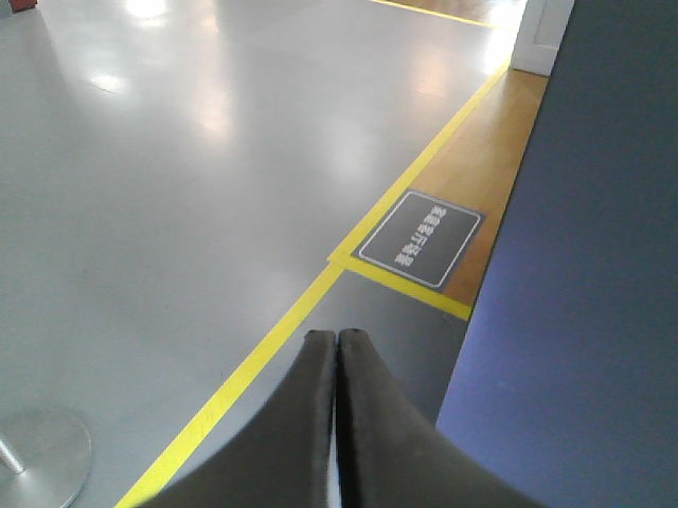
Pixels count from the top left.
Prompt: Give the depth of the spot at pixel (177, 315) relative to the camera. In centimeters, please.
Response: 141.7cm

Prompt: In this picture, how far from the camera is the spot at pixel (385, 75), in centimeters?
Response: 265.7cm

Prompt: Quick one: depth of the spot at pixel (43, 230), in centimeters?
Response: 167.9cm

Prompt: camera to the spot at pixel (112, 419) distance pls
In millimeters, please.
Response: 1185mm

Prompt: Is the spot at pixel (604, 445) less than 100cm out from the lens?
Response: yep

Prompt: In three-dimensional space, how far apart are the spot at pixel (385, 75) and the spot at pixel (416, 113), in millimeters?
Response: 421mm

